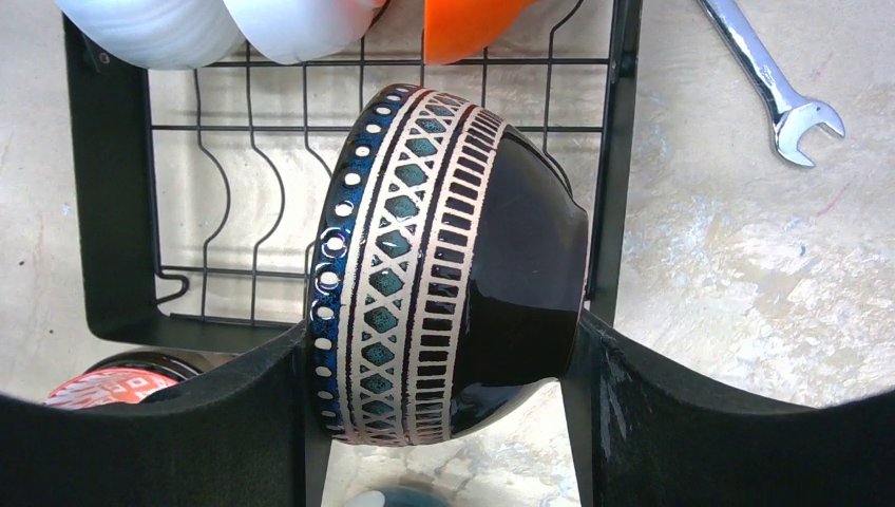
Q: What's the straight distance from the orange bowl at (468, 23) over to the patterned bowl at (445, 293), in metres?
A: Roughly 0.145 metres.
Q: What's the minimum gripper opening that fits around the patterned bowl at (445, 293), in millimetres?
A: Roughly 66 millimetres.
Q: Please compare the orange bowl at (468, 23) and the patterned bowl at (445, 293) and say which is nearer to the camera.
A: The patterned bowl.
